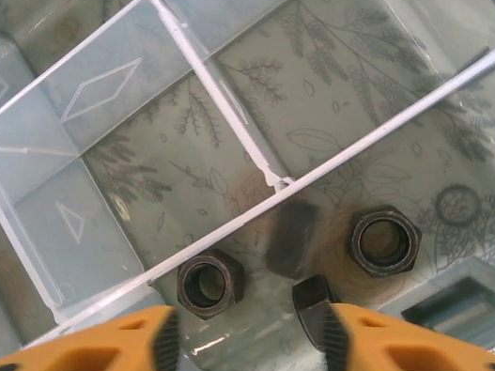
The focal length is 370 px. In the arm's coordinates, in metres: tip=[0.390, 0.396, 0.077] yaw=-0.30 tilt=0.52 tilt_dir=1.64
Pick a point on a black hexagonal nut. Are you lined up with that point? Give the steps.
Black hexagonal nut: pixel (209, 283)
Spot straight below the gripper: (280, 275)
Error right in the picture ≈ -0.027 m
Error up in the picture ≈ -0.003 m
Picture right, in the arm's axes = (cos(yaw), sin(yaw)) = (cos(-0.30), sin(-0.30)) = (0.955, -0.296)
Picture up, in the arm's axes = (-sin(yaw), cos(yaw)) = (0.296, 0.955)
Move = error right · picture right + error up · picture up = -0.027 · (0.955, -0.296) + (-0.003) · (0.296, 0.955) = (-0.027, 0.005) m
Target = tip + move = (0.390, 0.396) + (-0.027, 0.005) = (0.363, 0.401) m
Distance to move = √((-0.027)² + 0.005²) = 0.027 m
Lined up (within 0.02 m)? 0.027 ≥ 0.02, so no
